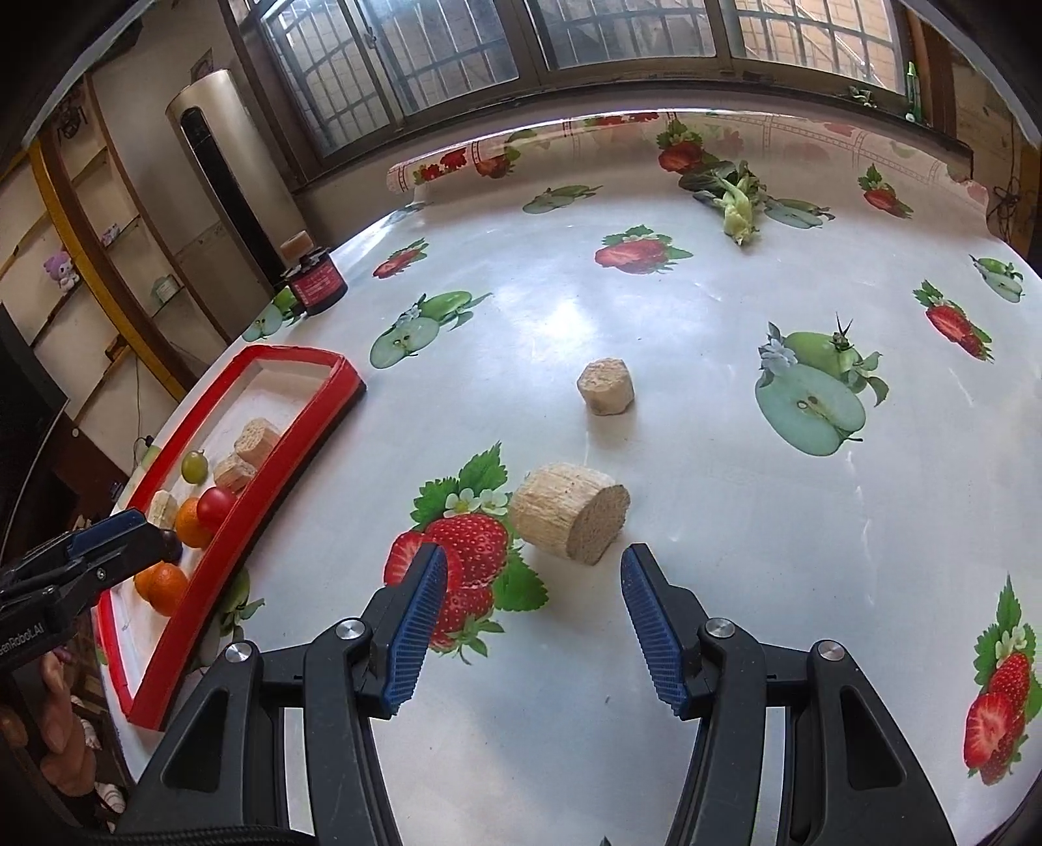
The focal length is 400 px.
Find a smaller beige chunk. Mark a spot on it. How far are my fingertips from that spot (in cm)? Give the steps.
Where the fingertips would meet: at (535, 558), depth ≈ 12.9 cm
Smaller beige chunk: at (606, 386), depth ≈ 17.2 cm
Ahead = object depth - fingertip depth = 17.2 - 12.9 = 4.3 cm
Right of the fingertips ≈ 3.2 cm
Down from the fingertips ≈ -6.4 cm
Straight-line distance = √(ahead² + right² + down²) = √(4.3² + 3.2² + (-6.4)²) = 8.3 cm
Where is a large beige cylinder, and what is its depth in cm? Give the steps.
Position in the image: (572, 519)
Edges: (553, 553), (582, 466)
Size in the image = √((582 - 553)² + (553 - 466)²) = 92 px
Physical size ≈ 3.1 cm
Distance = focal length × physical size / size in the image = 400 × 3.1 / 92 = 13.5 cm
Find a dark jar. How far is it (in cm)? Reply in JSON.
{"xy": [318, 282], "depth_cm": 36.0}
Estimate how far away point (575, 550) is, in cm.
13.1
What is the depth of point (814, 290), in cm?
20.4
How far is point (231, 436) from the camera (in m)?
0.278
